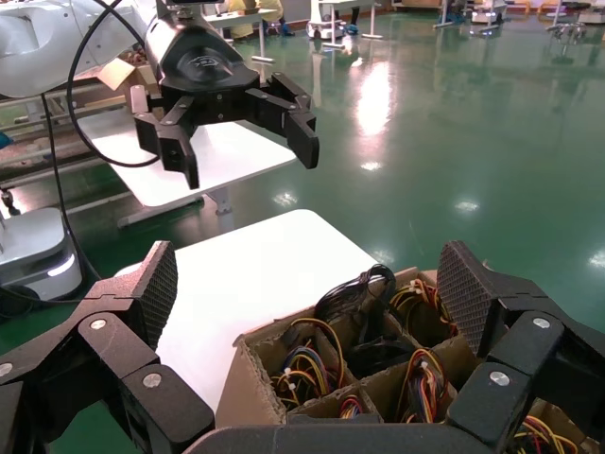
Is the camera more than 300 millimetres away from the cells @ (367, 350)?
yes
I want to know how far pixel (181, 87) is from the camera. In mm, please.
Seen from the camera, pixel (181, 87) lies at a depth of 320 millimetres.
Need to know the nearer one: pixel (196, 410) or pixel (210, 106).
Weighing pixel (196, 410) against pixel (210, 106) for camera distance, the nearer is pixel (196, 410).
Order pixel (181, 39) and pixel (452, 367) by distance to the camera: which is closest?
Between pixel (452, 367) and pixel (181, 39), the nearer to the camera turns out to be pixel (181, 39).
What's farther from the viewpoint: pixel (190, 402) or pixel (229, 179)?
Comparing pixel (190, 402) with pixel (229, 179), the object at greater depth is pixel (229, 179).
